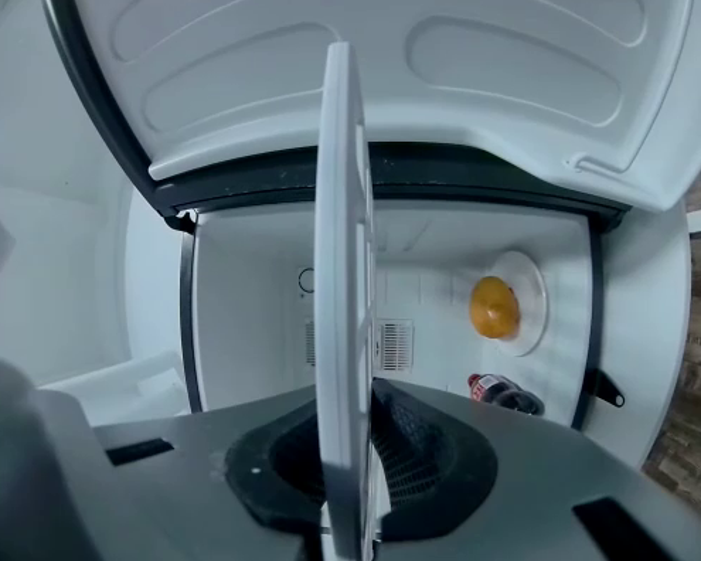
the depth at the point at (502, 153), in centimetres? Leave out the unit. 7.8
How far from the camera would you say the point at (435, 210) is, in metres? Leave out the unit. 0.168
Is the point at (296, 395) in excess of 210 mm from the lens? No
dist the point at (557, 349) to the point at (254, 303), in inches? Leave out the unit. 15.5
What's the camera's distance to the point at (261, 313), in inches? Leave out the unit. 12.3
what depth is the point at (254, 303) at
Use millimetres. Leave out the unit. 296
